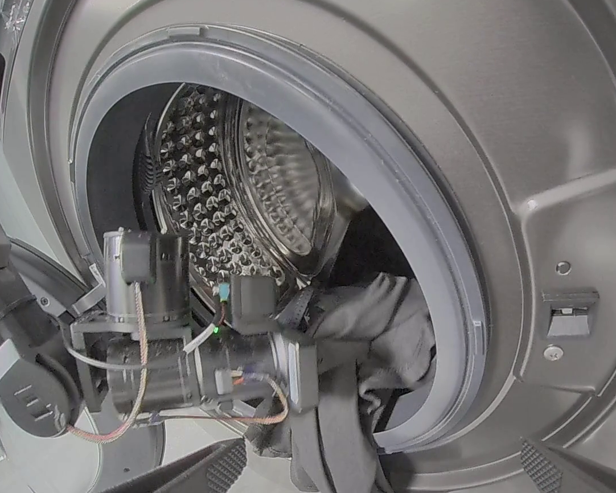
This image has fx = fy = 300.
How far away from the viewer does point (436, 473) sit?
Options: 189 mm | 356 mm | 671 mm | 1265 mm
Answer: 189 mm
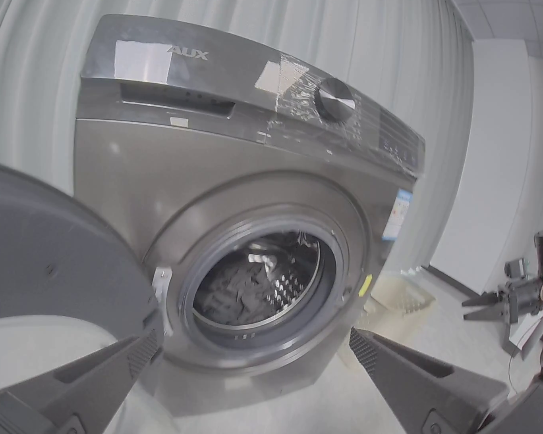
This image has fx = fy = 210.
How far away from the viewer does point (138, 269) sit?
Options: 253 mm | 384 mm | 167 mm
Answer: 167 mm
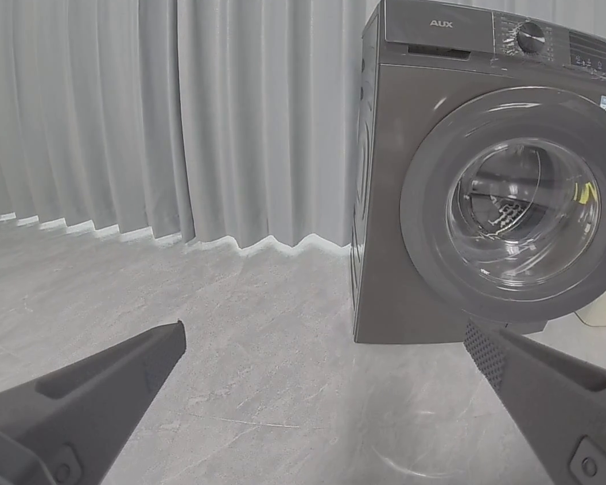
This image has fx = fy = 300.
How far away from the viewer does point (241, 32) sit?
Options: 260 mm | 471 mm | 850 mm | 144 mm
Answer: 850 mm
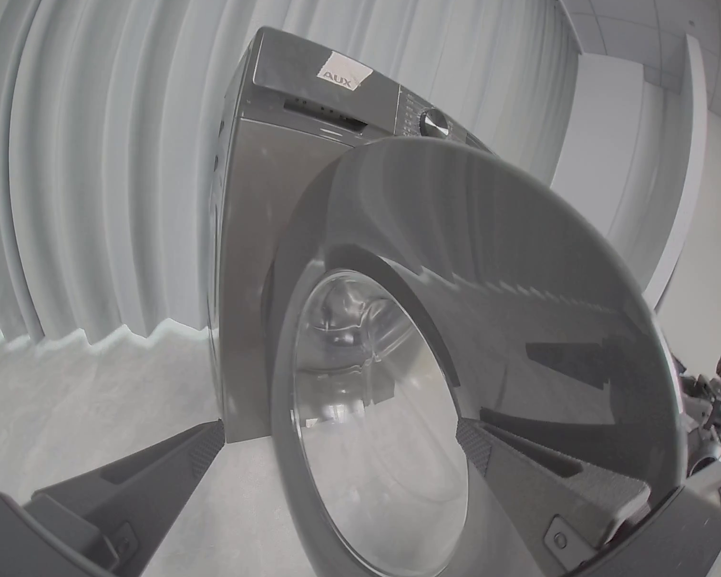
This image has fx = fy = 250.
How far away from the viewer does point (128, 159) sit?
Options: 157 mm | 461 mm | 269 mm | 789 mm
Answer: 461 mm
